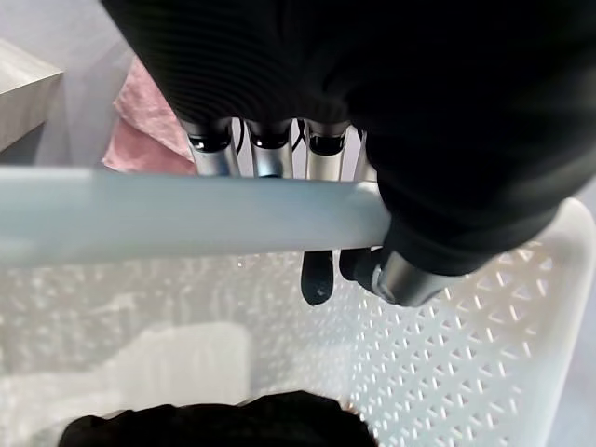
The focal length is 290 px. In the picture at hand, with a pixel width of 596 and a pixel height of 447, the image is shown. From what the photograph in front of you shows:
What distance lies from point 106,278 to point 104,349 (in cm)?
4.9

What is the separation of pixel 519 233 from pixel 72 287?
20.4cm

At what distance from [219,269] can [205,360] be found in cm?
7.2

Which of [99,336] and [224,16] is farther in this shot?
[99,336]

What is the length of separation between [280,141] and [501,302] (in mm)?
151

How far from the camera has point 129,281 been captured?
175 millimetres

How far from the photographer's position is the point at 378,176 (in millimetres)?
72

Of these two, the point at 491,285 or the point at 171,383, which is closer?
the point at 491,285

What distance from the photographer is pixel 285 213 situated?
83 millimetres

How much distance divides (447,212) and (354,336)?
229 mm

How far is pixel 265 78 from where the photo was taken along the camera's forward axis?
0.066m

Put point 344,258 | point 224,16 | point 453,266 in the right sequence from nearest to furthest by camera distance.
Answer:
point 224,16
point 453,266
point 344,258

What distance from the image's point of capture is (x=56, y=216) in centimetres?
6.2

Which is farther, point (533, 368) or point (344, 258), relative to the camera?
point (533, 368)

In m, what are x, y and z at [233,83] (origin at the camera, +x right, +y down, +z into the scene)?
(-0.017, -0.038, 0.069)

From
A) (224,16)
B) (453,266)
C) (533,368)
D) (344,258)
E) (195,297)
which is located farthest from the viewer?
(195,297)

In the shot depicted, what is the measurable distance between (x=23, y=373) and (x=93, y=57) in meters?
0.831

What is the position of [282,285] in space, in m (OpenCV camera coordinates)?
(-0.016, 0.035, 0.224)

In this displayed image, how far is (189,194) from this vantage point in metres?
0.073

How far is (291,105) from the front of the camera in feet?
0.253

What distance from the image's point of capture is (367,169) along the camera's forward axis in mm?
115

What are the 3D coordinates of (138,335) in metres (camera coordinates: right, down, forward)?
(-0.107, 0.061, 0.188)

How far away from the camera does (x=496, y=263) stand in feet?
0.536
